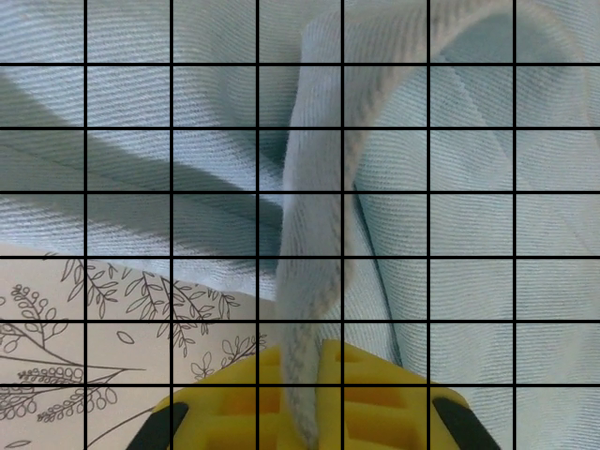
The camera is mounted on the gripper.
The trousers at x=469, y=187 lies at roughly 5 inches from the camera.
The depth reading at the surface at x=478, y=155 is 5 inches.
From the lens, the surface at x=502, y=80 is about 5 inches away.
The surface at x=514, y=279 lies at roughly 5 inches from the camera.
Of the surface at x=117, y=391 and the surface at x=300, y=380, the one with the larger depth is the surface at x=117, y=391.
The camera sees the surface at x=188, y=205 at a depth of 4 inches.
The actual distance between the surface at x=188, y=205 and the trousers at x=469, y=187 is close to 4 inches.
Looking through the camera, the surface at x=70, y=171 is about 4 inches away.
